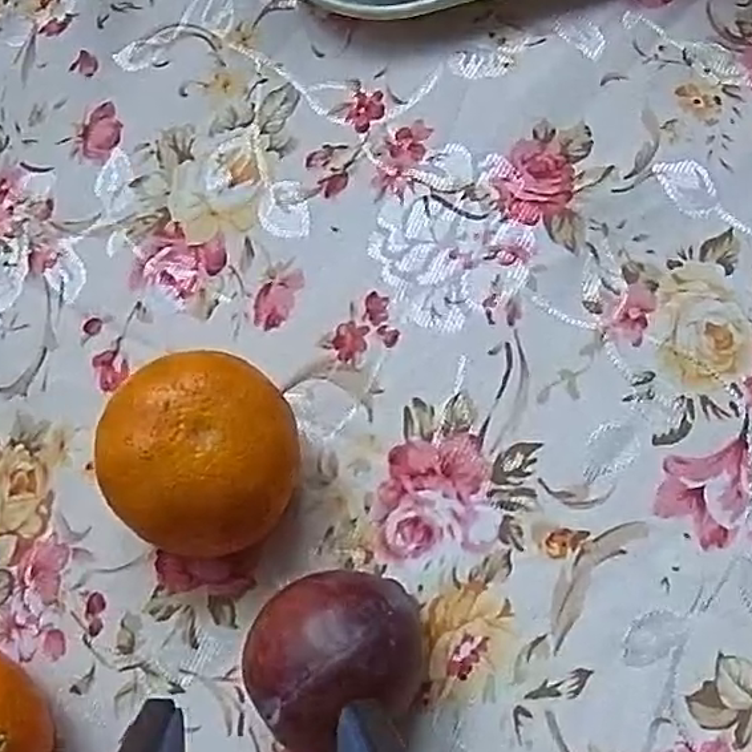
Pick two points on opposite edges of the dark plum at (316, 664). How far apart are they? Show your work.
Actual span ~ 3.7 cm
Opposite edges: (251, 702), (417, 607)
Apparent span = sqrt((417 - 251)**2 + (702 - 607)**2) = 191 px
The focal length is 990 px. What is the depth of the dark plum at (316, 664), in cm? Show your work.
Depth = focal length * actual span / apparent span = 990 * 3.7 / 191 = 19.2 cm
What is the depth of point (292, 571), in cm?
21.3
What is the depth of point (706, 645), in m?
0.193
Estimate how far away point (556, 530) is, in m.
0.204
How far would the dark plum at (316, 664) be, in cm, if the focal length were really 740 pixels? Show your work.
Depth = focal length * actual span / apparent span = 740 * 3.7 / 191 = 14.3 cm
